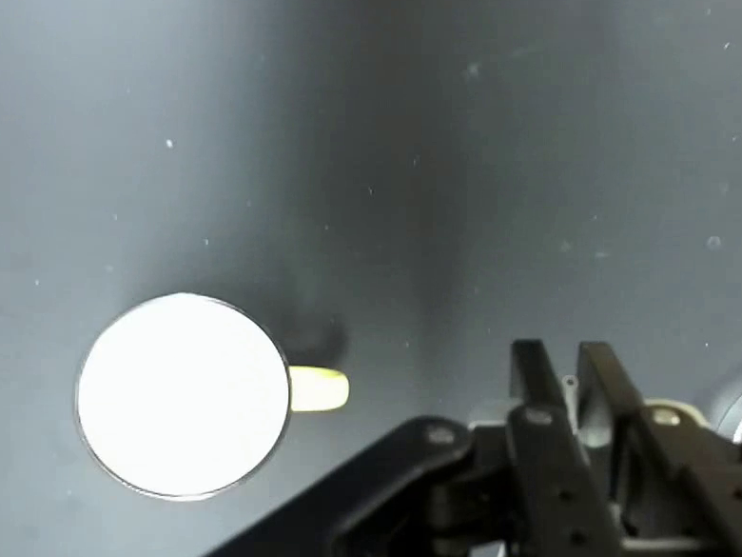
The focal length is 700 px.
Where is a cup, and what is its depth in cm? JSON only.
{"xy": [193, 389], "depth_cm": 32.4}
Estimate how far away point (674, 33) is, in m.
0.49
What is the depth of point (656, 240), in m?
0.49
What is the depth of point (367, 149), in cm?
43.1
